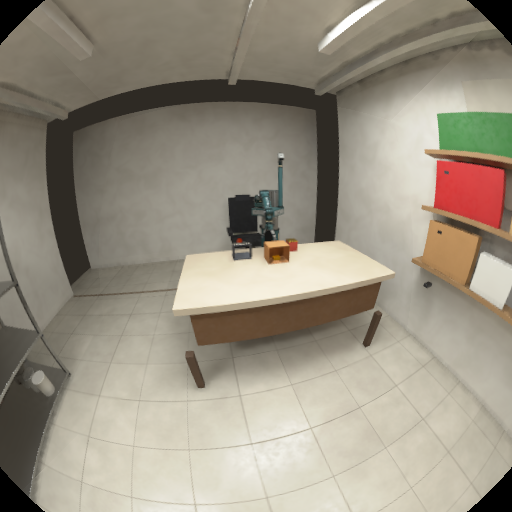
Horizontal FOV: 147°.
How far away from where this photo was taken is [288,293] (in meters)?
1.22

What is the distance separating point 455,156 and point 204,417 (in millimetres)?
2737

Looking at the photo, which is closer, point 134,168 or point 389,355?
point 389,355

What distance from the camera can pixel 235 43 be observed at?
1.20 meters

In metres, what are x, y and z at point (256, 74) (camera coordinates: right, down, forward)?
(0.007, -2.455, 1.918)

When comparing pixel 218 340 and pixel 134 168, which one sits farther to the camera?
pixel 134 168

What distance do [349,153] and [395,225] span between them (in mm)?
1291

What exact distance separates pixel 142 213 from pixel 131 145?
1377 millimetres

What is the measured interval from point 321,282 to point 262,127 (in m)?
3.33

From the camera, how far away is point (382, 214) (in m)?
2.06

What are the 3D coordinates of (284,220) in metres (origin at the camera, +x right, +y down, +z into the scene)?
(0.595, -0.741, 4.099)

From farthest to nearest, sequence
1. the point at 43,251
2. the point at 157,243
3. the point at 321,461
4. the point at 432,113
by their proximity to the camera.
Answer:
the point at 157,243 → the point at 43,251 → the point at 432,113 → the point at 321,461

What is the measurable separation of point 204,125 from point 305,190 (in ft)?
7.92

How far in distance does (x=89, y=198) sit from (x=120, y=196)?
30.80 inches

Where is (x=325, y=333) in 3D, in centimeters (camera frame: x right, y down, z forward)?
(73.2, 81.6, 191.1)

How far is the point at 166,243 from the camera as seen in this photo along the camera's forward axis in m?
3.72

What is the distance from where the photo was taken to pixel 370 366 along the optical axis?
55.84 inches

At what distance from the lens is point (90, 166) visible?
274.3 cm

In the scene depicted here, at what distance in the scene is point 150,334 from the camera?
188.5 centimetres

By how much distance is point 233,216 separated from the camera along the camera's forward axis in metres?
3.54

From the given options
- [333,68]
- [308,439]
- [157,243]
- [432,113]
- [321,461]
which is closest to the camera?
[321,461]

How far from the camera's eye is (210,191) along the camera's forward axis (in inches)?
140.27

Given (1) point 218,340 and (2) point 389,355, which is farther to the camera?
(2) point 389,355
